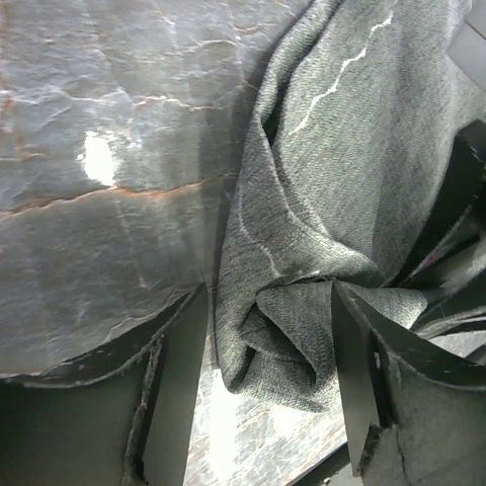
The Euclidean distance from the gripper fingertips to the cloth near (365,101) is four inches.
